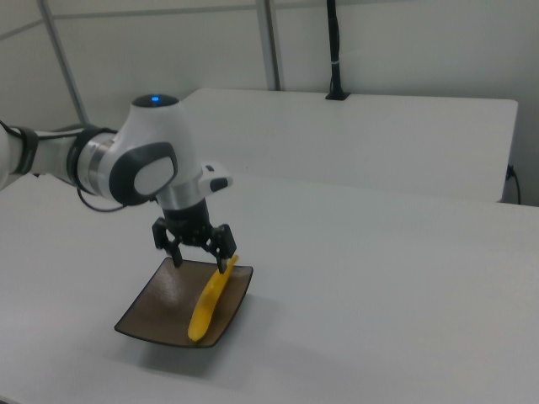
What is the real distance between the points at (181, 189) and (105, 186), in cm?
13.3
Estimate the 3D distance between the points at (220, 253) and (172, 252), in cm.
9.7
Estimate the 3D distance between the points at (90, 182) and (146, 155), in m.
0.09
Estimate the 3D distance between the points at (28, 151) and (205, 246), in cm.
32.9
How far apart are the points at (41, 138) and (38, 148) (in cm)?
1.5
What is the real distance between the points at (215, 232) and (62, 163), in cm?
27.3
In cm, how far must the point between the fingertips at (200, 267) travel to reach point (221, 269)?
5.1
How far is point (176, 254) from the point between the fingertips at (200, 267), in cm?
5.1
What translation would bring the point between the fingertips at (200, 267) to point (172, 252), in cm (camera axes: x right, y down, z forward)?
-5.0, -3.0, -2.0
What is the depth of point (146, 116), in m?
0.73
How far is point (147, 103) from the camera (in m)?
0.73
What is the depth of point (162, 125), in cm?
73.5
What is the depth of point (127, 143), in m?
0.71
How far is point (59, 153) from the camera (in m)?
0.74
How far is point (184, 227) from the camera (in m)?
0.85
